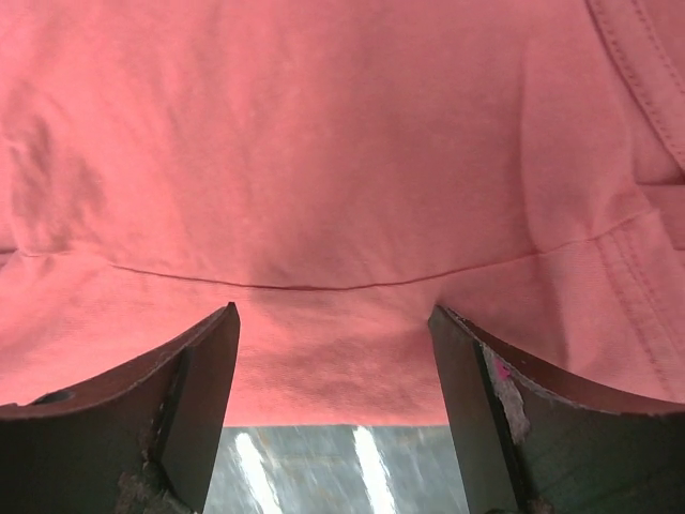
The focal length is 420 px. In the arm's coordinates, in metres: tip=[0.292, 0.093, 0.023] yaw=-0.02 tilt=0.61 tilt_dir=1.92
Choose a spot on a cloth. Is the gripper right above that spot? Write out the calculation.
Cloth: pixel (334, 166)
Where the gripper would land: (341, 305)
Offset right in the image ~ -0.003 m
Offset up in the image ~ 0.052 m
Image right, in the arm's axes = (cos(yaw), sin(yaw)) = (cos(-0.02), sin(-0.02)) = (1.000, -0.020)
Image up, in the arm's axes = (-sin(yaw), cos(yaw)) = (0.020, 1.000)
Move = offset right * image right + offset up * image up = -0.003 * (1.000, -0.020) + 0.052 * (0.020, 1.000) = (-0.002, 0.052) m
New position = tip + move = (0.292, 0.093) + (-0.002, 0.052) = (0.290, 0.145) m
Length of the move = sqrt((-0.002)**2 + 0.052**2) = 0.052 m
Lined up (within 0.02 m)? 0.052 >= 0.02, so no
